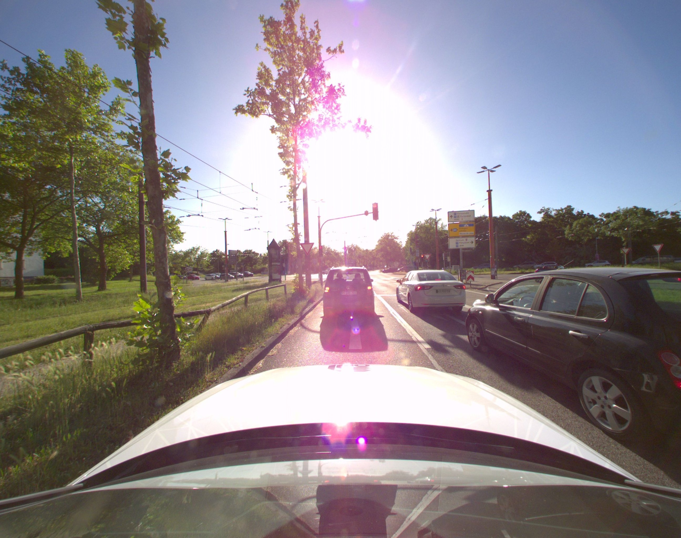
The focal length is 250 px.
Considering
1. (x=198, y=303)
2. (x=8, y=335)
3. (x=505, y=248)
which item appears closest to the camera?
(x=8, y=335)

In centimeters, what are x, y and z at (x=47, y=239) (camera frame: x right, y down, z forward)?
(-3130, -285, 2678)

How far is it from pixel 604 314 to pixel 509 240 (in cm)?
6823

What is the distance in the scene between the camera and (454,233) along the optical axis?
22.2 meters

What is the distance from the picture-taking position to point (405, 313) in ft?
28.3

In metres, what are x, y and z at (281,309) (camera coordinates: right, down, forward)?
(-2.12, 1.38, 8.43)

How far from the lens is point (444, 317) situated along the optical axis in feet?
25.1

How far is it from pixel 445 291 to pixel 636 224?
129 ft

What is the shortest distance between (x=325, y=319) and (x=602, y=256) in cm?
7411

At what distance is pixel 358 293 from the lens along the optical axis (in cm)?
801

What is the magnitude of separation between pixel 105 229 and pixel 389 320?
31490mm

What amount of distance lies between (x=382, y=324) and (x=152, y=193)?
5794mm

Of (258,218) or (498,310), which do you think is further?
(258,218)

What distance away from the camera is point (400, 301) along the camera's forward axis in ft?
38.1

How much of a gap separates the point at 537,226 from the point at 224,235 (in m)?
72.1

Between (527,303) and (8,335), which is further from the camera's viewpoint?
(8,335)

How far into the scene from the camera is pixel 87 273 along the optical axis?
35.8 m

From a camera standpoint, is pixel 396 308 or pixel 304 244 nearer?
pixel 396 308

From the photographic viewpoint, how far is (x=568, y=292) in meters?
3.13

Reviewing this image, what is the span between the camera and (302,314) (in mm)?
8215

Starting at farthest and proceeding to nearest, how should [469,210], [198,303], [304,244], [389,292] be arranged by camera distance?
[469,210]
[389,292]
[304,244]
[198,303]

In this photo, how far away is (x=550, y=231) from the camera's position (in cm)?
6405

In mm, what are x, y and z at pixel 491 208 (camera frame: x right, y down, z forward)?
(16714, -6616, 29032)
